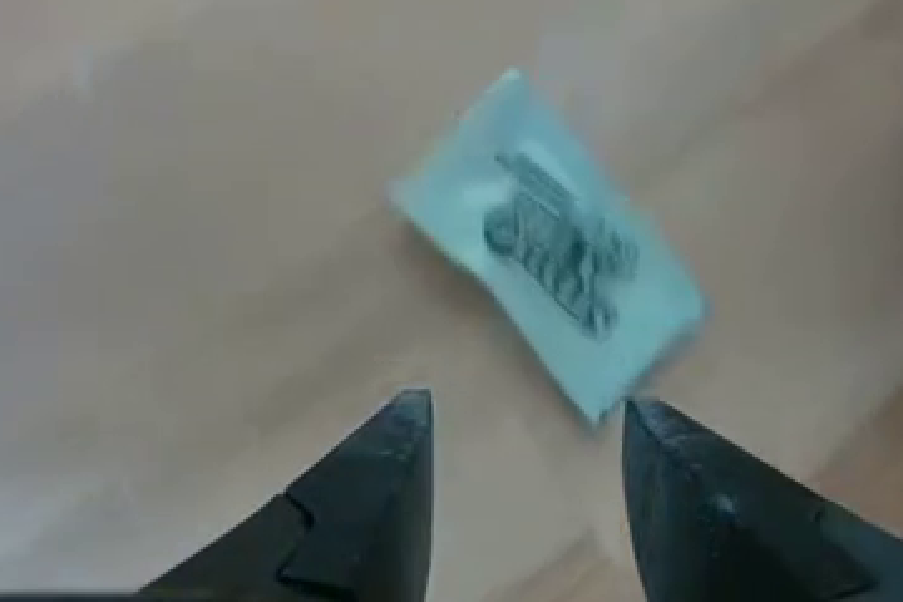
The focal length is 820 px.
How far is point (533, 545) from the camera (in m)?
0.165
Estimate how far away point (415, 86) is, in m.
0.149
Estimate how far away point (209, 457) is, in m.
0.145
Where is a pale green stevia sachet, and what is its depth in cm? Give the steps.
Location: (512, 201)
Endpoints: (451, 131), (655, 360)
Size in pixels = sqrt((655 - 451)**2 + (360 - 131)**2) = 307 px
True size ~ 6.1 cm
Distance from the camera = focal length * true size / size in pixels = 820 * 6.1 / 307 = 16.3 cm
